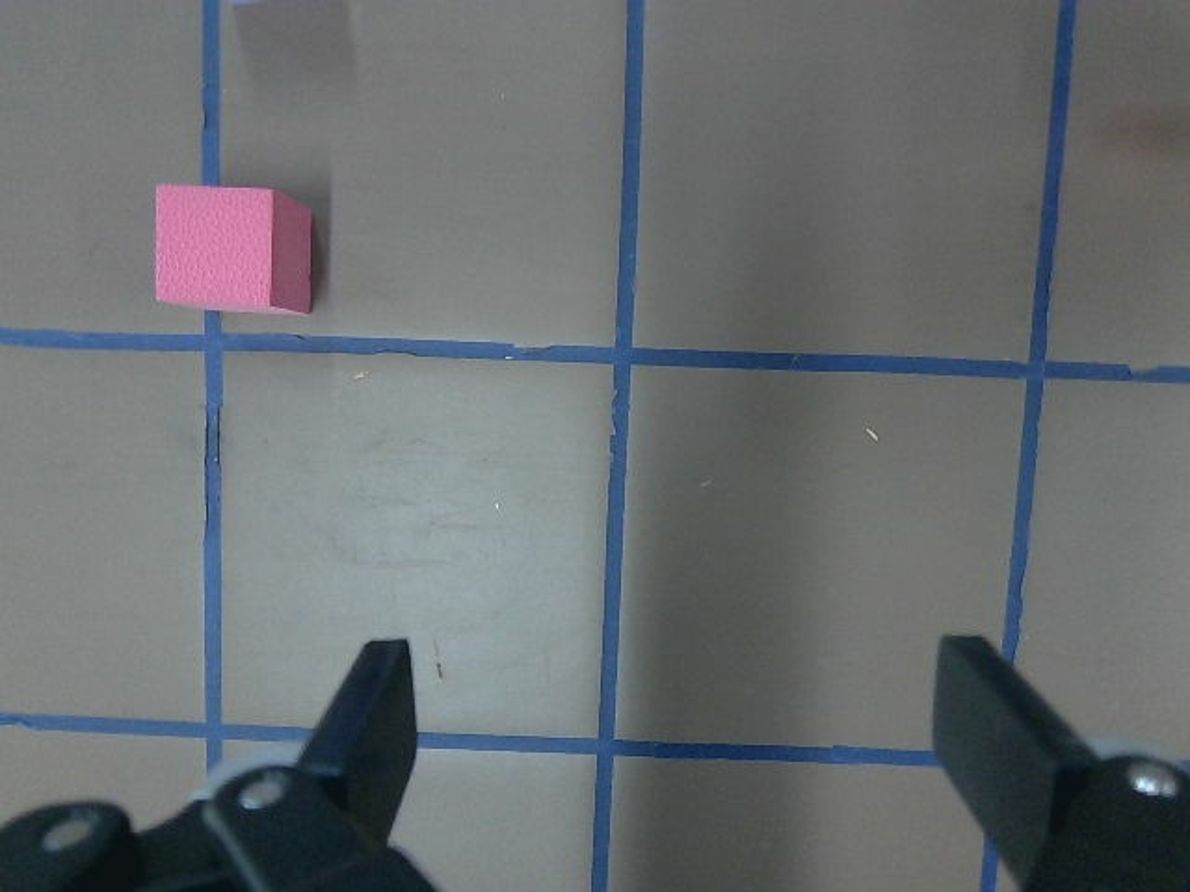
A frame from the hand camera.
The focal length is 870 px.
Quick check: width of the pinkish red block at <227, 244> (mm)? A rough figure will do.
81
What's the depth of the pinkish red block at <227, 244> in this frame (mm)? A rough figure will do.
444
